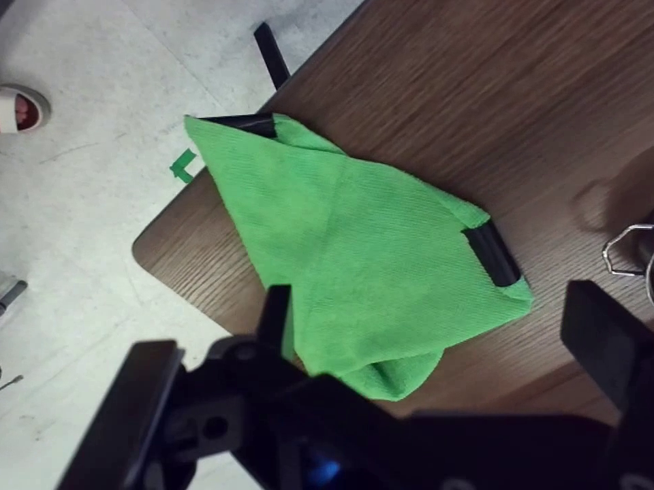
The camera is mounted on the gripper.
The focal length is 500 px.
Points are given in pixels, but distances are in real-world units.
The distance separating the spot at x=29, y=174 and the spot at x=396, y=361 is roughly 116.1 centimetres.
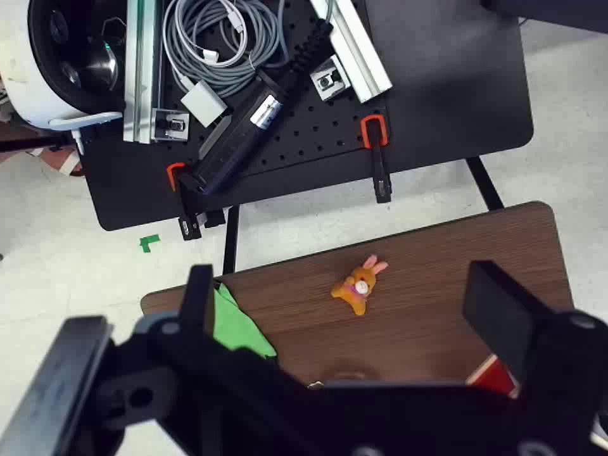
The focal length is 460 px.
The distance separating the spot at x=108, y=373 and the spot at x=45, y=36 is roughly 52.1 centimetres.
